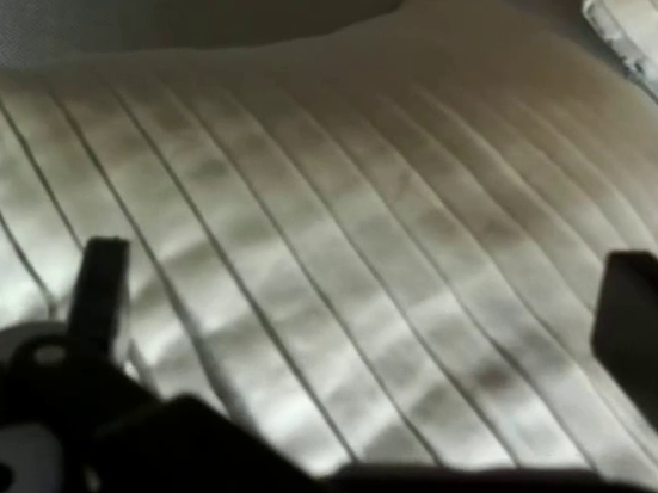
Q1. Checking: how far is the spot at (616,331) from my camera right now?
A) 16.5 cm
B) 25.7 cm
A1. A

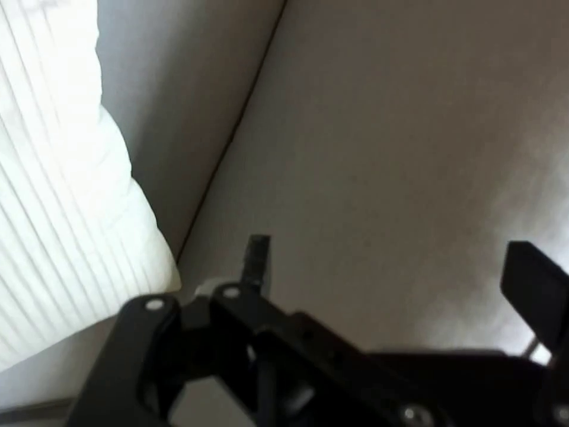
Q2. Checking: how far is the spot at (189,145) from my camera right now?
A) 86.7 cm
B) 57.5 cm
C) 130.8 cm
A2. B

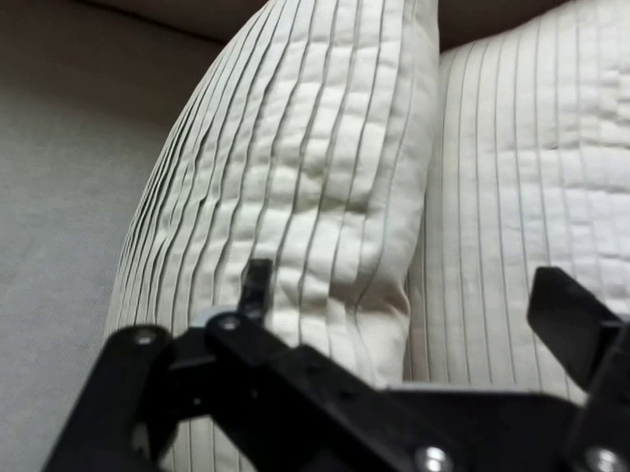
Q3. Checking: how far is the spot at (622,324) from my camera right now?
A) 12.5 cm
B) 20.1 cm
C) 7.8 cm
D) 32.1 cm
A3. A

